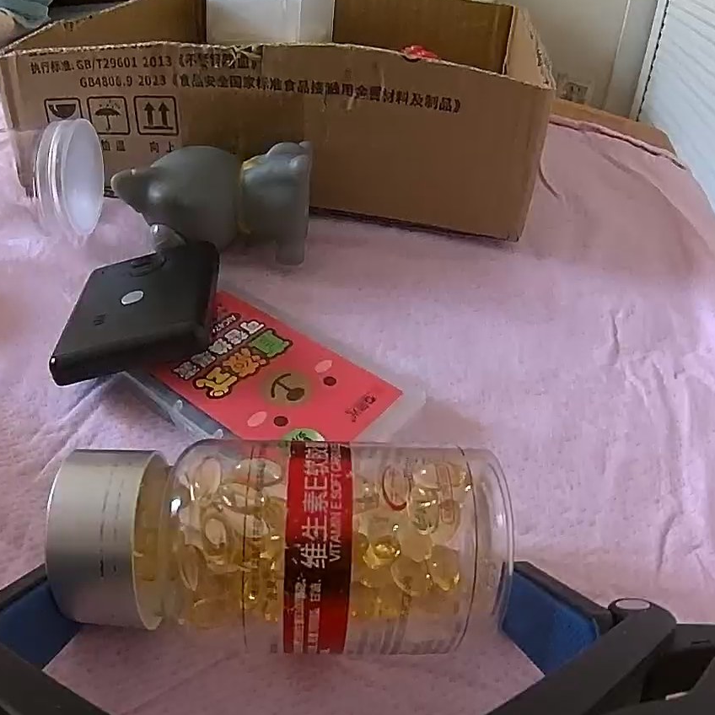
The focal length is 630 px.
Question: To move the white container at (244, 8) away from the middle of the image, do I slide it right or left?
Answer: left

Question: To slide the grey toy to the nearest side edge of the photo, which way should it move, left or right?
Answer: left

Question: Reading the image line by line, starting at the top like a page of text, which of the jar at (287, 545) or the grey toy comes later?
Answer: the jar

